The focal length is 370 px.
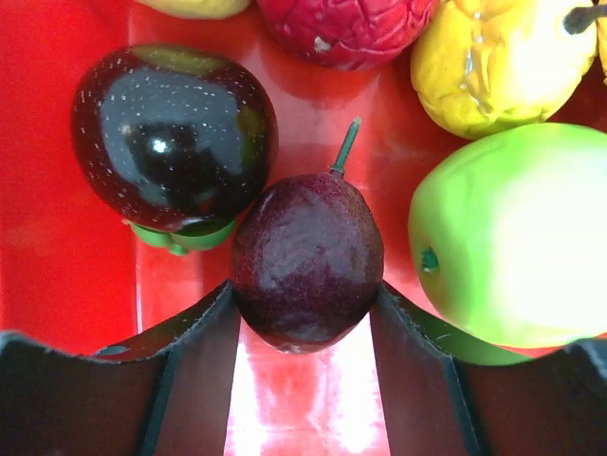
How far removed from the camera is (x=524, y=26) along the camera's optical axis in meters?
0.109

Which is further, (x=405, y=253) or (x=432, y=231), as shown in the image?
(x=405, y=253)

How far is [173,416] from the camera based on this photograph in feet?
0.238

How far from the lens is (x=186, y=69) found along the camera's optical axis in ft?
0.348

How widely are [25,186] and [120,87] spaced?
0.143 ft

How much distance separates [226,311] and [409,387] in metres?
0.058

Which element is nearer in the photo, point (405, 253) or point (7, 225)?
point (7, 225)

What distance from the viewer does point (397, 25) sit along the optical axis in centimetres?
12.2

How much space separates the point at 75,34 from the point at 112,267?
0.086m

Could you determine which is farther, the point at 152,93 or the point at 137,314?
the point at 137,314

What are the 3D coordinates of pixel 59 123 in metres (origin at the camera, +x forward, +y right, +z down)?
(0.122, -0.083, -0.036)

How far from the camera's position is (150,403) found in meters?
0.066

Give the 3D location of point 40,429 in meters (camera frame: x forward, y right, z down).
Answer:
(0.040, -0.029, 0.021)

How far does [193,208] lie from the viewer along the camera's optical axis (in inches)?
4.53

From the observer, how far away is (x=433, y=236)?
12.2 centimetres

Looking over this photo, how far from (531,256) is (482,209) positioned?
0.062ft

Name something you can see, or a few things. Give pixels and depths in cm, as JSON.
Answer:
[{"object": "green toy apple", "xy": [512, 237], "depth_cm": 10.6}, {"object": "glossy black round fruit", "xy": [175, 133], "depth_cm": 10.3}, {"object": "dark purple toy plum", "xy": [308, 261], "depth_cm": 11.2}]

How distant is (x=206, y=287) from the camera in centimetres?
16.8
